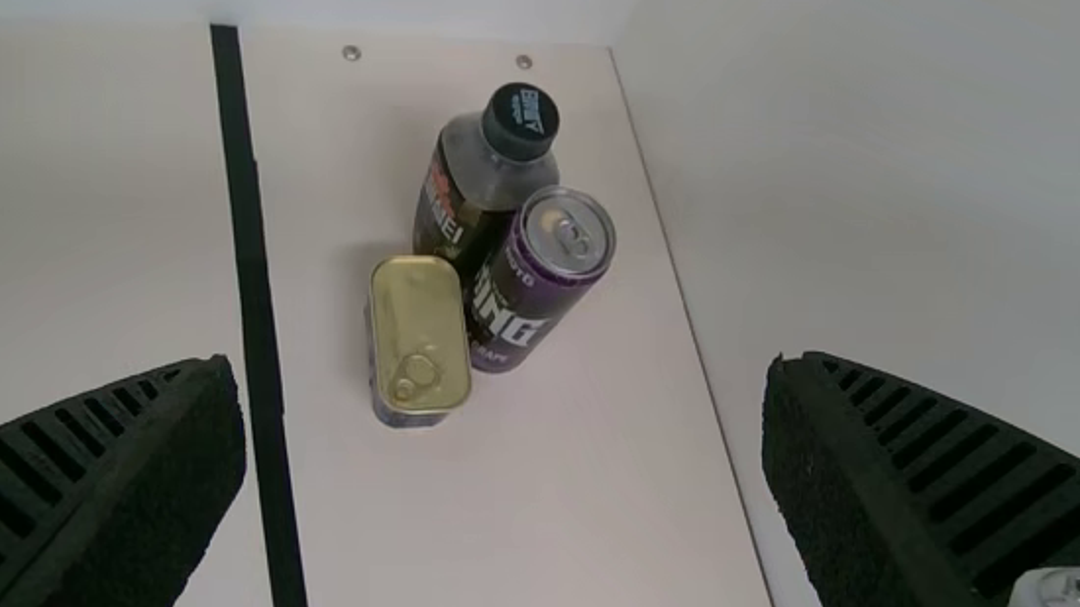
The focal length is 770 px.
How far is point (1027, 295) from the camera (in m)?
0.36
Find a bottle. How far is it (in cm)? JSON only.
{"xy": [489, 162], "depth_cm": 42.3}
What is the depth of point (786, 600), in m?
0.53
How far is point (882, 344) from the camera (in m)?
0.44
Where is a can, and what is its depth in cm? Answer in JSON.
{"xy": [554, 254], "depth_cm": 39.9}
